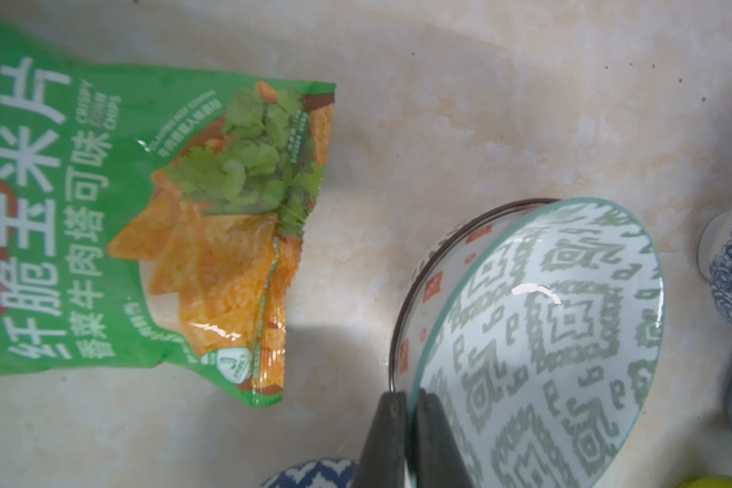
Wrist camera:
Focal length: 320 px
the chip bag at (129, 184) lateral side vs the fingertips: Left.
wrist-cam vertical offset from the gripper axis to the chip bag: Up 5 centimetres.
jaw tip to the grey-green patterned bowl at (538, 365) distance: 9 centimetres.
the chip bag forward distance from tips along the gripper's pointing direction: 3 centimetres.
